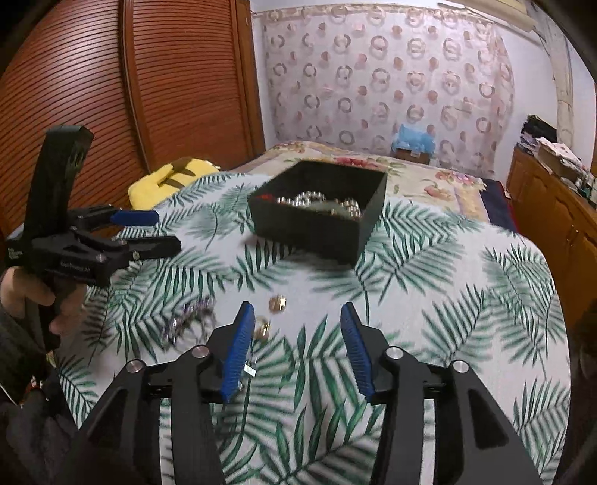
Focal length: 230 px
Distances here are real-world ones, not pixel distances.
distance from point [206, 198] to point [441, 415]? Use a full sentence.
The straight-line distance between point [206, 198] and point [441, 415] is 42.4 cm.

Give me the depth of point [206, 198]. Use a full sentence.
The estimated depth of point [206, 198] from the camera is 38.5 cm.

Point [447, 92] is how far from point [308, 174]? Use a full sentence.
The straight-line distance between point [308, 174] and point [447, 92] is 195.5 cm.

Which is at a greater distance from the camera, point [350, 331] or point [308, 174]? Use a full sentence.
Of point [350, 331] and point [308, 174], the one sitting further away is point [308, 174].

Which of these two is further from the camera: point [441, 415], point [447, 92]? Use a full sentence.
Ranking point [441, 415] and point [447, 92] by depth, the farther comes out as point [447, 92].

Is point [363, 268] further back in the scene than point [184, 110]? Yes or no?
no

